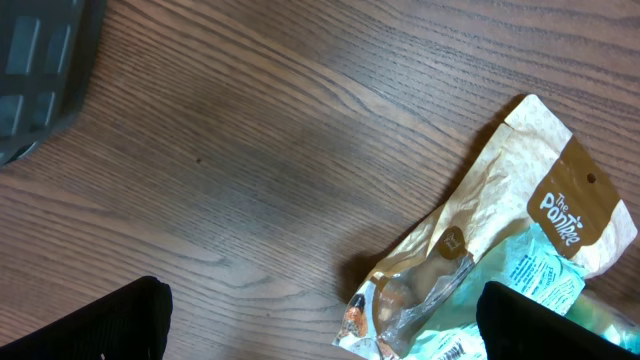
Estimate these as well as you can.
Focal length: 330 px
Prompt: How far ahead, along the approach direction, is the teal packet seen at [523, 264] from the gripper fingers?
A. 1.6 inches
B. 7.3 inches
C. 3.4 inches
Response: C.

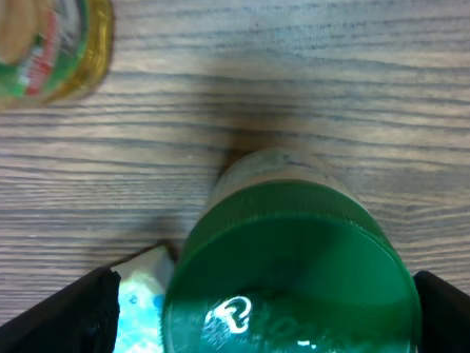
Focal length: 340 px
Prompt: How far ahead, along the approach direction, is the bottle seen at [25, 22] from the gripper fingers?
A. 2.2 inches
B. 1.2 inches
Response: B.

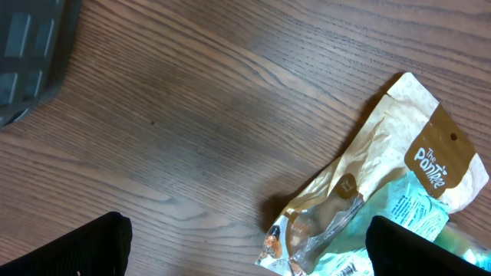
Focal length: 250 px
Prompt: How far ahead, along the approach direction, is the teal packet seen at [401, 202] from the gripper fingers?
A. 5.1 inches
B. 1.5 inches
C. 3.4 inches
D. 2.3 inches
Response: C.

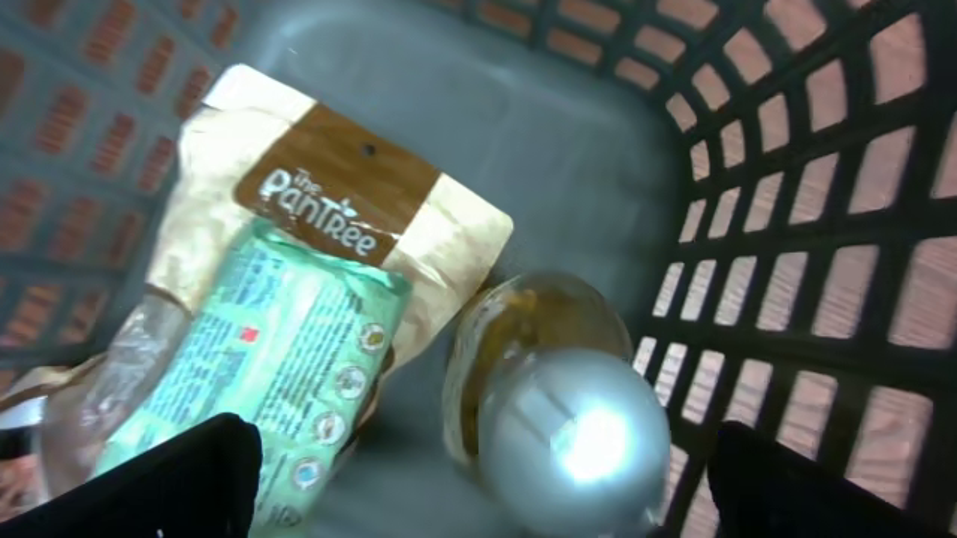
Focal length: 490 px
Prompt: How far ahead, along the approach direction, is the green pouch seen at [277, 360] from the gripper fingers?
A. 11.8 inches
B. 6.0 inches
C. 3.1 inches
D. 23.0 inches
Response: C.

